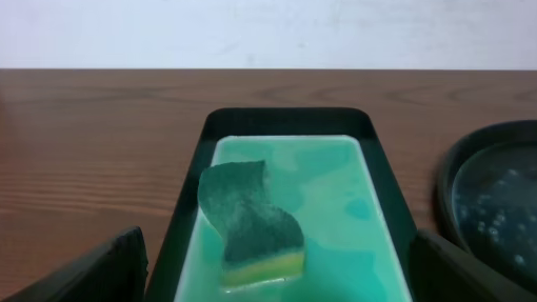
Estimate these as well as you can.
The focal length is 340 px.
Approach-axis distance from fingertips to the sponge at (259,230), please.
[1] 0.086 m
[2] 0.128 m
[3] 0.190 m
2
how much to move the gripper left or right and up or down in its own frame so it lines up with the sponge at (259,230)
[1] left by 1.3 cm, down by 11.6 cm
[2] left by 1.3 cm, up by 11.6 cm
1
